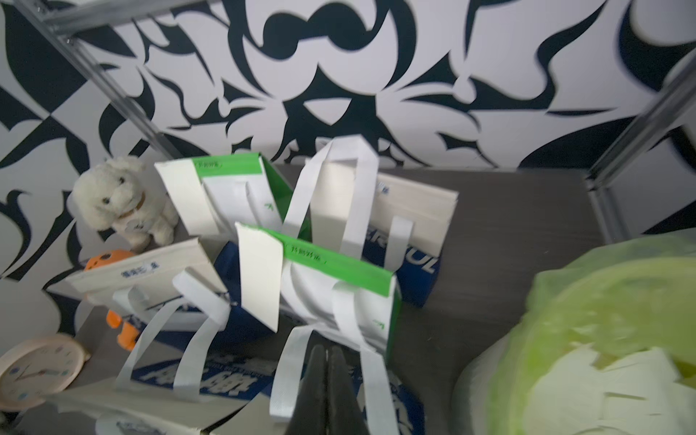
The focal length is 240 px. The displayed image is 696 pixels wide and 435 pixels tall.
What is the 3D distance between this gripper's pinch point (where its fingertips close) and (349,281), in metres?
0.156

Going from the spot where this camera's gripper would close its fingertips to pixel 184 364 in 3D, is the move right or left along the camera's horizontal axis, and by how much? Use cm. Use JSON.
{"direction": "left", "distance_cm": 16.6}

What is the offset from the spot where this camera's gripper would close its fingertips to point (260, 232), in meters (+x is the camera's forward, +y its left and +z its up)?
(0.188, 0.087, 0.036)

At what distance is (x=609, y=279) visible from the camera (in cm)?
16.0

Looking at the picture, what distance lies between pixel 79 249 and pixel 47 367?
0.879 feet

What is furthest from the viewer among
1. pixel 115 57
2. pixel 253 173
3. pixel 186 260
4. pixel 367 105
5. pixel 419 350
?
pixel 115 57

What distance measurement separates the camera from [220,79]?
583 millimetres

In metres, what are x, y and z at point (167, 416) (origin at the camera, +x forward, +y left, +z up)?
(0.220, 0.151, -0.167)

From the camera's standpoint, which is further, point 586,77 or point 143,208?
point 143,208

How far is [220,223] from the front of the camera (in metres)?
0.441

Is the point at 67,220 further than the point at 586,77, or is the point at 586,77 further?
the point at 67,220

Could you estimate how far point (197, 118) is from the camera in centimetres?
70.3

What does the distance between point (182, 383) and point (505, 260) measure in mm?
529

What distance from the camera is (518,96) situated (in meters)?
0.452

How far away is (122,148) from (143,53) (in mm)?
279

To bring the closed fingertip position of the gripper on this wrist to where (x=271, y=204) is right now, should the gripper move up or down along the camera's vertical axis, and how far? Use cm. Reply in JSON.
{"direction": "up", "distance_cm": 7.3}

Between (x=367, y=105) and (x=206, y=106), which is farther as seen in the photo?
(x=206, y=106)

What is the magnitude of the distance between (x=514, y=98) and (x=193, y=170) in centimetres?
58.9

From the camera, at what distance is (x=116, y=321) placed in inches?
21.91

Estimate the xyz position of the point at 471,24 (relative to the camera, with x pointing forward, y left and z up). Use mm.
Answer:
(387, -217, 290)

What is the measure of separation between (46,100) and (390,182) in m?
0.810

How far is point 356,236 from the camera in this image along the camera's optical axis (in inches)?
10.63

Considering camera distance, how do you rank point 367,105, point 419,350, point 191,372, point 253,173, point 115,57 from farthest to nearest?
point 115,57 > point 367,105 > point 419,350 > point 253,173 > point 191,372

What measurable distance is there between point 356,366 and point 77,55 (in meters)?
0.904

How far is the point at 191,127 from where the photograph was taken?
73.5cm

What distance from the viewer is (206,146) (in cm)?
79.2

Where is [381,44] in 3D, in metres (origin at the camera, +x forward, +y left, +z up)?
(0.441, -0.084, 0.297)
